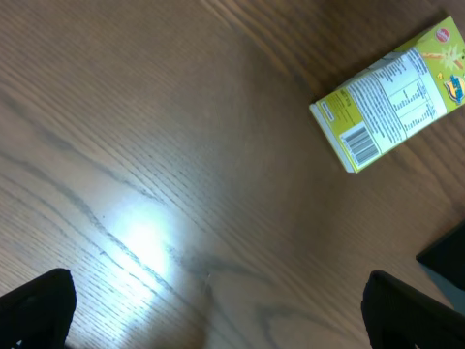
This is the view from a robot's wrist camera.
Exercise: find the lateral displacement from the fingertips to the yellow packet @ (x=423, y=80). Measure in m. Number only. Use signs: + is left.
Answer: -0.192
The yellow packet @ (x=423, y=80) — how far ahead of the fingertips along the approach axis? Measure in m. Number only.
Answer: 0.226
